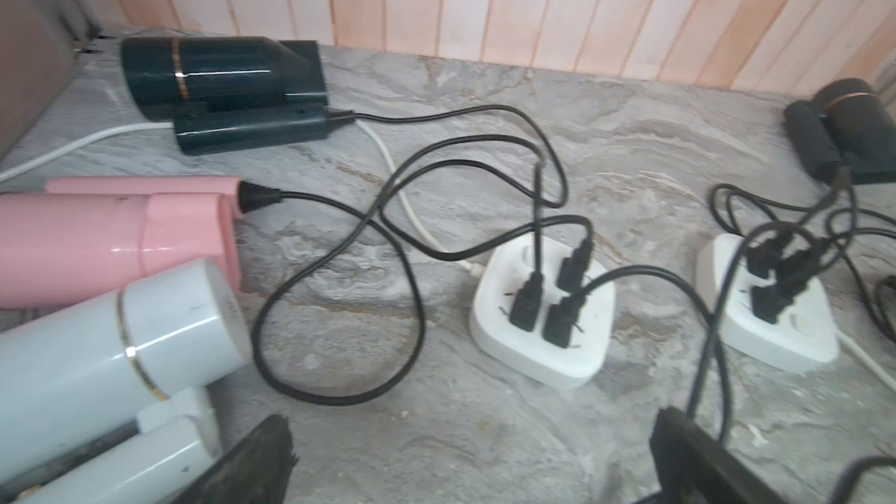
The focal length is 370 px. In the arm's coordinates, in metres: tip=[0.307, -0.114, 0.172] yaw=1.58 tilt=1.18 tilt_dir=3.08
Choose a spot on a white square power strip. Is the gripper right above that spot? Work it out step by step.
White square power strip: pixel (561, 367)
Where the gripper would land: (429, 497)
Offset right in the image ≈ 0.078 m
Offset up in the image ≈ 0.061 m
Image right, in the arm's axes = (cos(yaw), sin(yaw)) = (cos(1.58), sin(1.58)) = (-0.009, 1.000)
Image up, in the arm's axes = (-sin(yaw), cos(yaw)) = (-1.000, -0.009)
Move = offset right × image right + offset up × image up = 0.078 × (-0.009, 1.000) + 0.061 × (-1.000, -0.009) = (-0.062, 0.077) m
Goal = tip + move = (0.307, -0.114) + (-0.062, 0.077) = (0.245, -0.037) m
Length of the move = √((-0.062)² + 0.077²) = 0.099 m
Lined up (within 0.02 m)? 0.099 ≥ 0.02, so no
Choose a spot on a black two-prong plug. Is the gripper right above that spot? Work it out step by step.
Black two-prong plug: pixel (561, 318)
Where the gripper would land: (429, 497)
Offset right in the image ≈ 0.077 m
Offset up in the image ≈ 0.086 m
Image right, in the arm's axes = (cos(yaw), sin(yaw)) = (cos(1.58), sin(1.58)) = (-0.009, 1.000)
Image up, in the arm's axes = (-sin(yaw), cos(yaw)) = (-1.000, -0.009)
Move = offset right × image right + offset up × image up = 0.077 × (-0.009, 1.000) + 0.086 × (-1.000, -0.009) = (-0.087, 0.076) m
Goal = tip + move = (0.307, -0.114) + (-0.087, 0.076) = (0.220, -0.038) m
Length of the move = √((-0.087)² + 0.076²) = 0.116 m
Lined up (within 0.02 m)? 0.116 ≥ 0.02, so no
